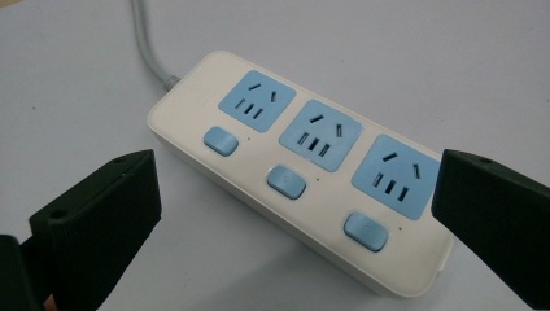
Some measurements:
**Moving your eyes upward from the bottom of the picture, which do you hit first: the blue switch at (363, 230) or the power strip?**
the blue switch

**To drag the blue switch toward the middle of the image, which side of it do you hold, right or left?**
left

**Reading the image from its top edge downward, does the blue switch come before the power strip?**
no

